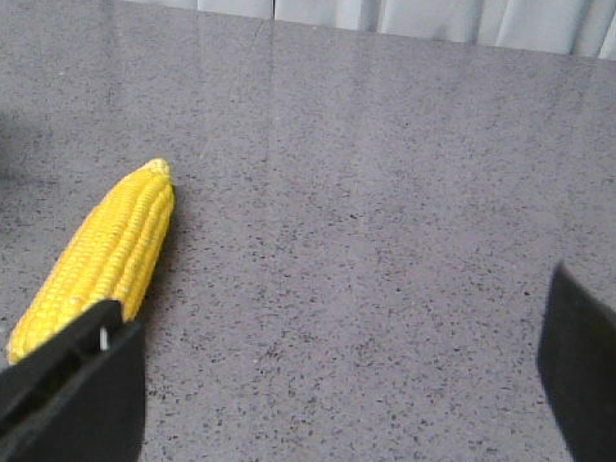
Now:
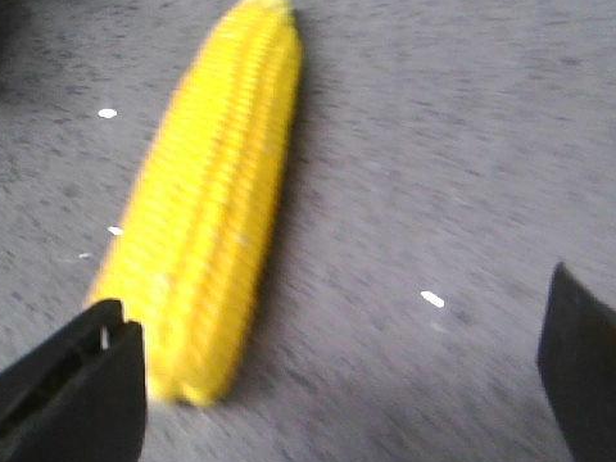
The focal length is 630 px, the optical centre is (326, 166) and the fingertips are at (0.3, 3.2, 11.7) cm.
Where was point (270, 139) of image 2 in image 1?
[150, 241]
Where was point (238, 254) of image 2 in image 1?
[123, 298]
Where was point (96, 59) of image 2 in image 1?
[22, 213]
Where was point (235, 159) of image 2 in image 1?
[126, 245]
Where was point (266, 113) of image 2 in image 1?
[149, 226]
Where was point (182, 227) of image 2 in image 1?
[87, 277]
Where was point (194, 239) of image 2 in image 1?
[95, 283]
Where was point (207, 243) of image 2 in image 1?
[104, 286]
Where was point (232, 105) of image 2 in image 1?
[127, 218]
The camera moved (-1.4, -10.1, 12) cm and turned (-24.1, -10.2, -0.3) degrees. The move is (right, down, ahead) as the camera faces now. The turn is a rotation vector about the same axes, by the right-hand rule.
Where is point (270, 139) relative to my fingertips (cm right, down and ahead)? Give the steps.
Same point in image 1: (150, 241)
Lens distortion: small
With the camera's turn undone = (150, 241) rotated by (24.1, 10.2, 0.3) degrees = (264, -30)
Parallax in y = -30 - 139 = -169 px
Pixels from centre = -30 - 166 = -196 px
Depth = (focal length * move down - pixels from centre * move ahead) / parallax = (630 * (-10.1) - (-196) * 12) / (-169) = (-6363 - (-2352)) / (-169) = -4011 / (-169) = 23.7 cm
Right of the camera = (x - centre x) * depth / focal length = (270 - 326) * 23.7 / 630 = -2.1 cm
Down from the camera = (y - centre y) * depth / focal length = (139 - 166) * 23.7 / 630 = -1.0 cm
From the fingertips = (right, down, depth) - fingertips = (-2.1, -1.0, 23.7) - (0.3, 3.2, 11.7) = (-2.4, -4.2, 12.0) cm
Would closing now pinch that exact spot? no
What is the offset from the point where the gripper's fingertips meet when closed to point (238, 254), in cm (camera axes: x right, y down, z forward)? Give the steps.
Same point in image 1: (123, 298)
Lens distortion: small
With the camera's turn undone = (123, 298) rotated by (24.1, 10.2, 0.3) degrees = (242, 28)
Parallax in y = 28 - 254 = -226 px
Pixels from centre = 28 - 166 = -138 px
Depth = (focal length * move down - pixels from centre * move ahead) / parallax = (630 * (-10.1) - (-138) * 12) / (-226) = (-6363 - (-1656)) / (-226) = -4707 / (-226) = 20.8 cm
Right of the camera = (x - centre x) * depth / focal length = (238 - 326) * 20.8 / 630 = -2.9 cm
Down from the camera = (y - centre y) * depth / focal length = (254 - 166) * 20.8 / 630 = 2.9 cm
From the fingertips = (right, down, depth) - fingertips = (-2.9, 2.9, 20.8) - (0.3, 3.2, 11.7) = (-3.2, -0.3, 9.1) cm
Would closing now pinch that exact spot? no
